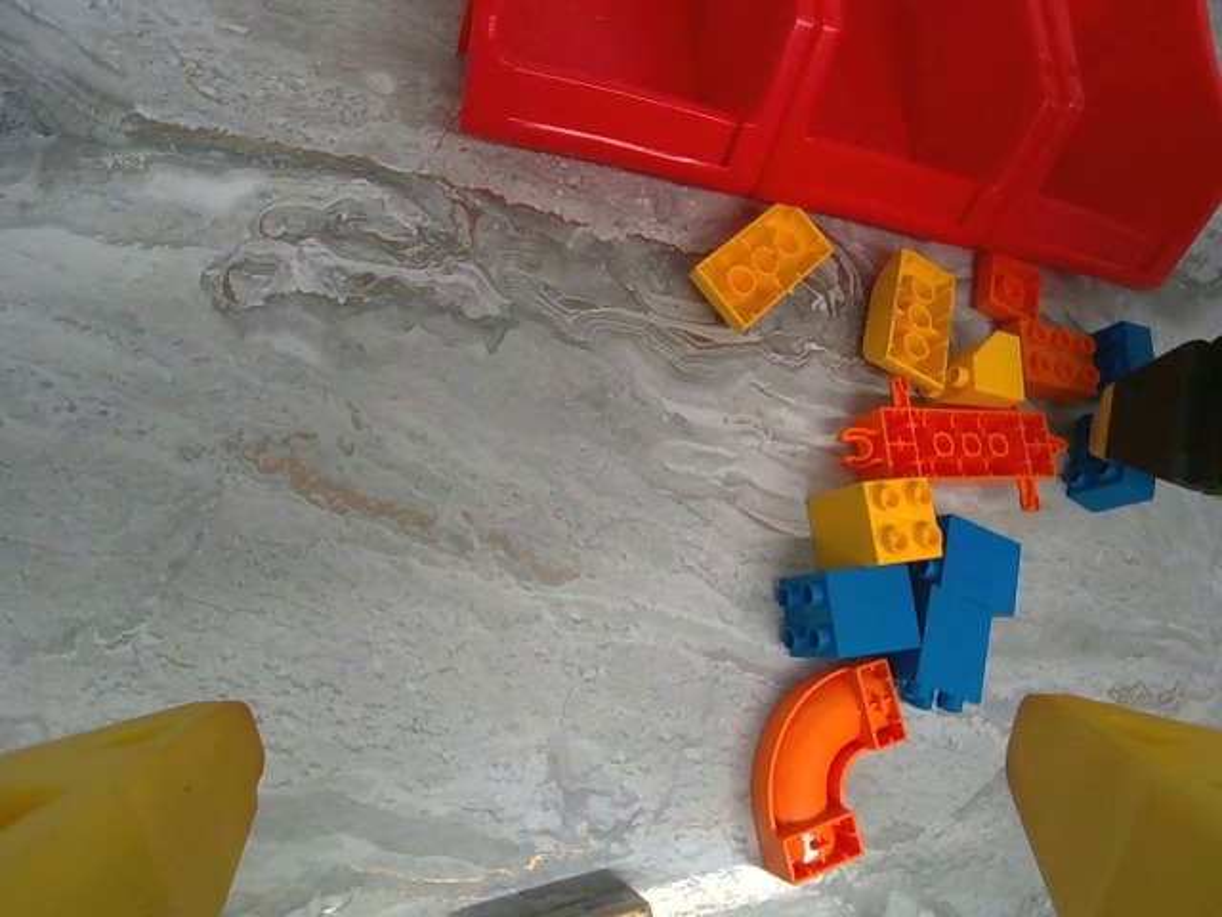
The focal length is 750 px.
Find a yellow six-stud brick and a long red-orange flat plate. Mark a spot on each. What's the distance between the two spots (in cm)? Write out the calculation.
Yellow six-stud brick: pixel (762, 266), depth ≈ 31.5 cm
Long red-orange flat plate: pixel (951, 444), depth ≈ 32.2 cm
Gap across the image ≈ 11.2 cm
Depth gap = 32.2 − 31.5 = 0.7 cm
Distance = √(gap across the image² + depth gap²) = √(11.2² + 0.7²) = 11.2 cm
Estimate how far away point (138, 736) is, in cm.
8.0
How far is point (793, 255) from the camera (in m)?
0.317
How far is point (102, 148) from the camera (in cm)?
24.9
